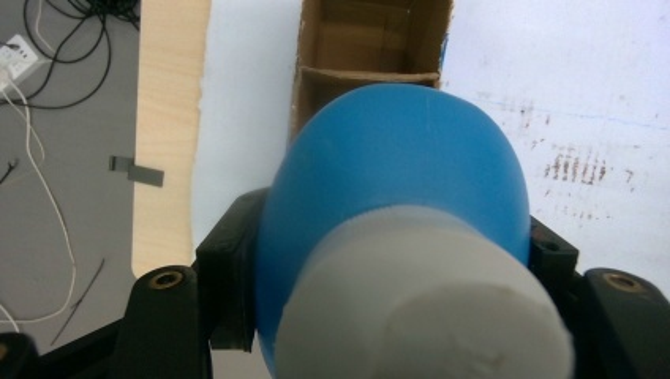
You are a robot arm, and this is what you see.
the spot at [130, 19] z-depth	101.7 cm
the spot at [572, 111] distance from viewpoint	39.5 cm
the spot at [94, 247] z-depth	115.1 cm
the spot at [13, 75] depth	105.6 cm
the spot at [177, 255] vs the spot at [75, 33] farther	the spot at [75, 33]
